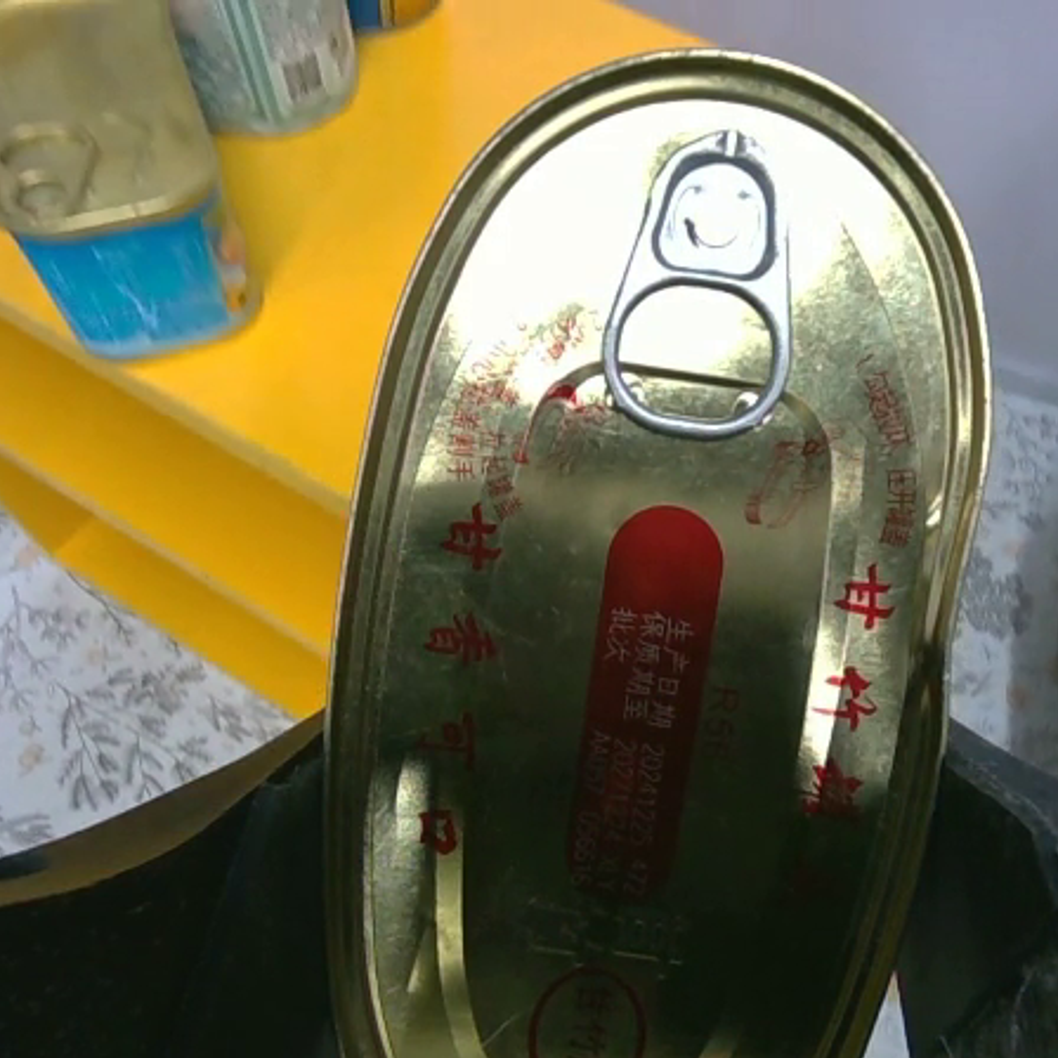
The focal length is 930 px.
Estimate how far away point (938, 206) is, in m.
0.103
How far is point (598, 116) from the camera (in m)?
0.104
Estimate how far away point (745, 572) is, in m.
0.102
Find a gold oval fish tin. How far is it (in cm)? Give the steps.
Pixel: (667, 494)
Opposite edges: (349, 564), (945, 649)
Size in pixels = √((945 - 349)² + (649 - 564)²) = 602 px
Real size ≈ 6.7 cm
Depth = focal length · real size / size in pixels = 930 · 6.7 / 602 = 10.4 cm
